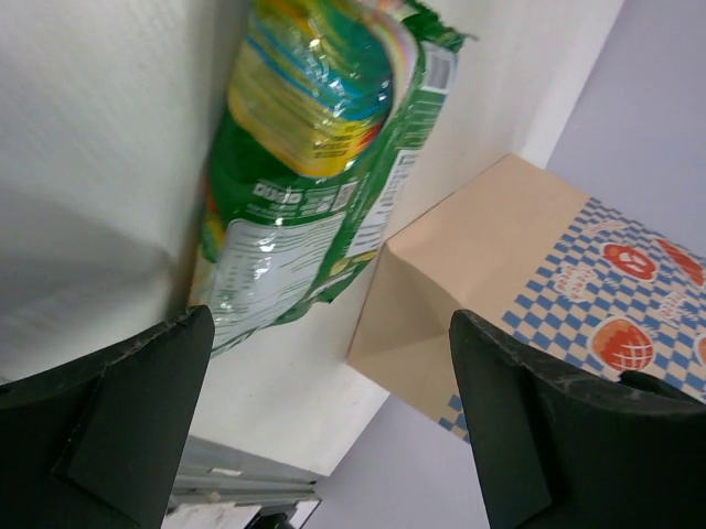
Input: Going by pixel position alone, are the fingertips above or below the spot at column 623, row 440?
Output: above
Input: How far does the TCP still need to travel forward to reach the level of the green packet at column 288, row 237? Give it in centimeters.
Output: 2.6
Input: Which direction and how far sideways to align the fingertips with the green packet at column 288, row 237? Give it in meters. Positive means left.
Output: +0.015
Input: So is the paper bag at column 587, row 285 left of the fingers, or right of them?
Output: right
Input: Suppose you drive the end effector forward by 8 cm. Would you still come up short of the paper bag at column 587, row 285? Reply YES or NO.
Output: YES
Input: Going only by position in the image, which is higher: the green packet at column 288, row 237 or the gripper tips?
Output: the green packet at column 288, row 237
